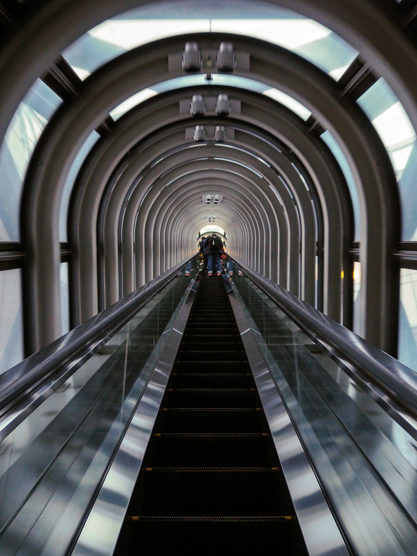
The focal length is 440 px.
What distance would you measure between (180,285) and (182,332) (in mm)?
2929

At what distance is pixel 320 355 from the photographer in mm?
3299

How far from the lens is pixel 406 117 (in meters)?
7.14

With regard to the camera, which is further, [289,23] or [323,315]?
[289,23]

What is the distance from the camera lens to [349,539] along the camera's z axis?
7.22ft

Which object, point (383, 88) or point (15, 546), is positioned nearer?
point (15, 546)

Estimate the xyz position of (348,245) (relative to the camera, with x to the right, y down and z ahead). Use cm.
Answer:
(326, -76, 1027)

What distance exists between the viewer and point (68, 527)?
2205 mm

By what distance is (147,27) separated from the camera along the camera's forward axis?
7.13 metres

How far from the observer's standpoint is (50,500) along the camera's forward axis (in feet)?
7.01

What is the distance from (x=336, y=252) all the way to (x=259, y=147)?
471 cm

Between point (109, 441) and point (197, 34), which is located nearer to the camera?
point (109, 441)

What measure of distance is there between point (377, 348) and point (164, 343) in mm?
3882

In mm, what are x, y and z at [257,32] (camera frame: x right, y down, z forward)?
(826, -4122, 7414)

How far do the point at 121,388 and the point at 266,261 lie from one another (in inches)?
727

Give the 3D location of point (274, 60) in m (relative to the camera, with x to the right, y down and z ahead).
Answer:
(1.14, -3.74, 7.57)

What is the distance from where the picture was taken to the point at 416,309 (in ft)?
22.8

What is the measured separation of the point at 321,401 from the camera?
3084 millimetres

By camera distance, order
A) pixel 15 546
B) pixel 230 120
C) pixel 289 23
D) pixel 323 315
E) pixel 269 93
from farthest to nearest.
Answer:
pixel 230 120 → pixel 269 93 → pixel 289 23 → pixel 323 315 → pixel 15 546

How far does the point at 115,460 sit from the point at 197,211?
34950 mm

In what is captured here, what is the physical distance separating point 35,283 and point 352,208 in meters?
7.22

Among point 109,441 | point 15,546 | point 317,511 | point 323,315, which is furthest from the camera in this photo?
point 323,315

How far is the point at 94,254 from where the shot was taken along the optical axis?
11336 millimetres
